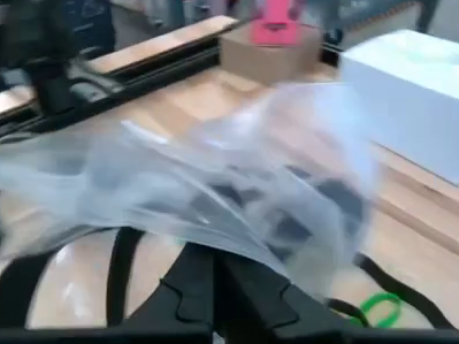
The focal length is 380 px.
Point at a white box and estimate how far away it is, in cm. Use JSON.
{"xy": [457, 98], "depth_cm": 31.0}
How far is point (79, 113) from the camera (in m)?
0.51
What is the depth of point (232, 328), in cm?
8.6
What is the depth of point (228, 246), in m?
0.09
